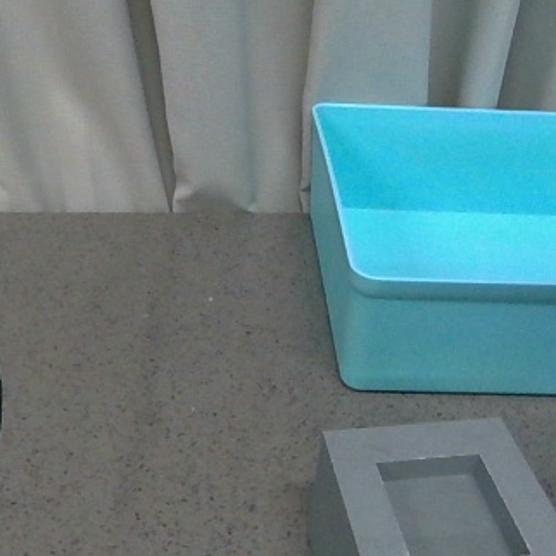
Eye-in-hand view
I need to line up with the box at (441, 539). How far sideways? Roughly is fine.
The lateral shift required before the jaws line up with the box at (441, 539) is 0.09 m to the right.
Looking at the wrist camera feed, what's the up/down separation between the box at (441, 539) and the gripper's pointing line? Roughly is fine.
Measured in the wrist cam image, the box at (441, 539)'s vertical distance from the end effector's aim line is 0.19 m down.
Determine if the end effector, advanced 0.18 m along its pointing direction, would still be short of the box at (441, 539). Return a boolean.
false
